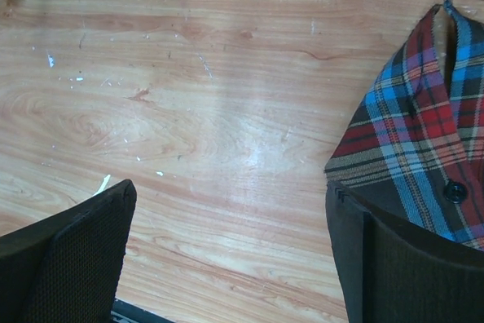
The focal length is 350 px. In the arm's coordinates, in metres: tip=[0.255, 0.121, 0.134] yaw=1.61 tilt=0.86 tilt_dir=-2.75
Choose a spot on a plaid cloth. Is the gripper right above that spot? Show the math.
Plaid cloth: at (482, 144)
Where the gripper would land: (300, 158)
Offset right in the image ≈ 0.115 m
Offset up in the image ≈ 0.014 m
Image right, in the arm's axes = (cos(yaw), sin(yaw)) = (cos(1.61), sin(1.61)) = (-0.039, 0.999)
Image up, in the arm's axes = (-sin(yaw), cos(yaw)) = (-0.999, -0.039)
Move = offset right × image right + offset up × image up = 0.115 × (-0.039, 0.999) + 0.014 × (-0.999, -0.039) = (-0.018, 0.114) m
Goal = tip + move = (0.255, 0.121) + (-0.018, 0.114) = (0.237, 0.235) m
Length of the move = √((-0.018)² + 0.114²) = 0.115 m
Lined up (within 0.02 m)? 0.115 ≥ 0.02, so no
